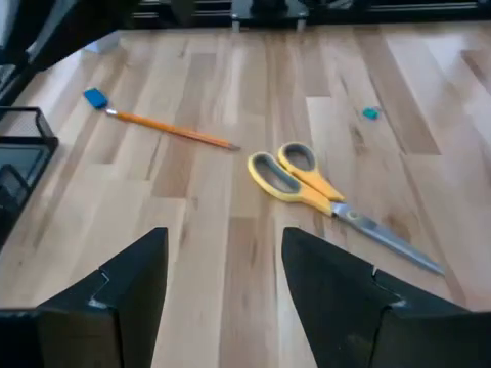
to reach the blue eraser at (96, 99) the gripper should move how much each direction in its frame 15.3 centimetres to the left / 1.3 centimetres up / 36.3 centimetres forward.
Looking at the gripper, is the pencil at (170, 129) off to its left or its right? Left.
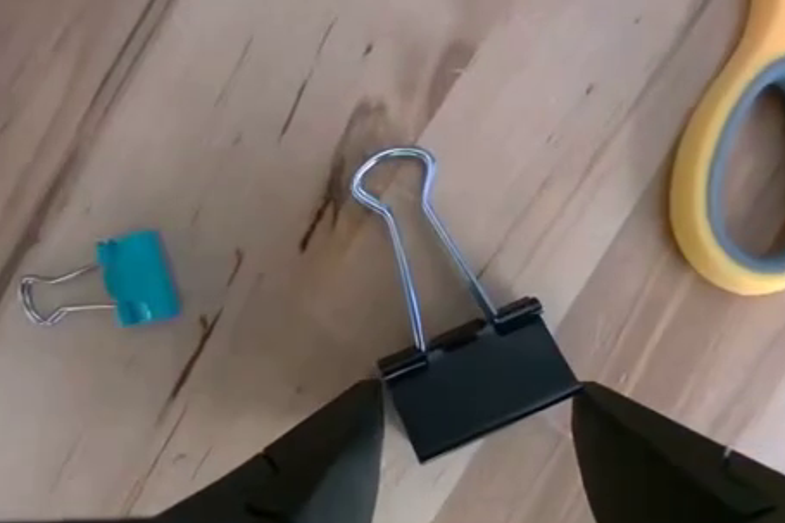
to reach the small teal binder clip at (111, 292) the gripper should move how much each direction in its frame 6.7 centimetres to the left / 2.3 centimetres up / 0.3 centimetres back.
